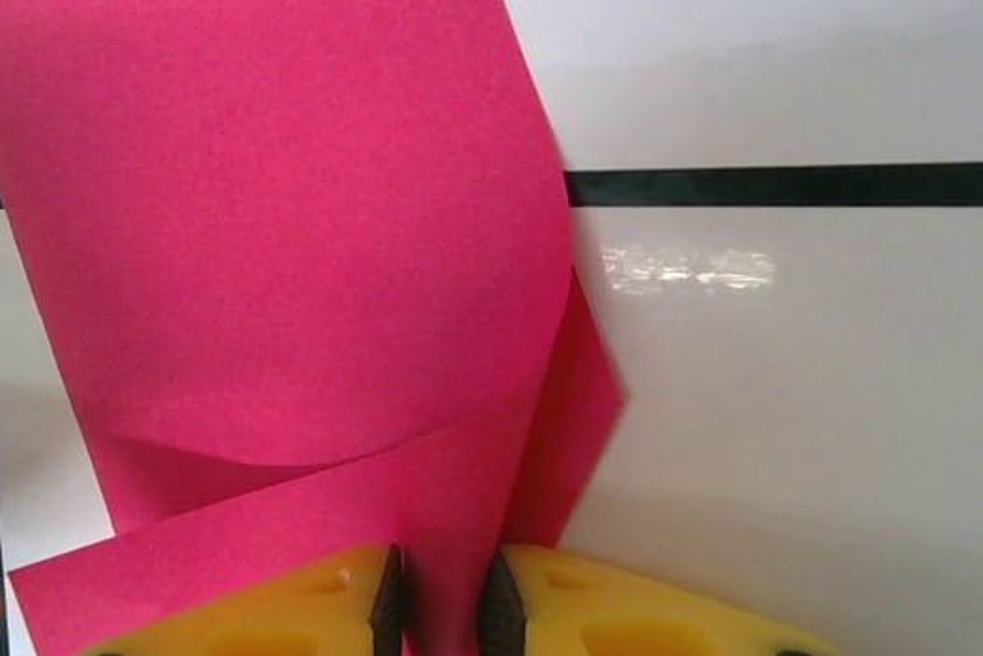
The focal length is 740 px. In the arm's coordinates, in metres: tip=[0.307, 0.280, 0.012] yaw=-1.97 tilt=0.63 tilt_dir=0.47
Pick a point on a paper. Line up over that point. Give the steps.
Paper: at (266, 131)
Spot straight below the gripper: (449, 579)
Gap right in the image: about -0.027 m
Gap up in the image: about 0.058 m
Image right, in the arm's axes = (cos(yaw), sin(yaw)) = (cos(-1.97), sin(-1.97)) = (-0.389, -0.921)
Image up, in the arm's axes = (-sin(yaw), cos(yaw)) = (0.921, -0.389)
Move = gap right * image right + gap up * image up = -0.027 * (-0.389, -0.921) + 0.058 * (0.921, -0.389) = (0.064, 0.002) m
New position = tip + move = (0.307, 0.280) + (0.064, 0.002) = (0.371, 0.282) m
Distance to move = sqrt(0.064^2 + 0.002^2) = 0.064 m
Already lined up (within 0.02 m)? 0.064 >= 0.02, so no
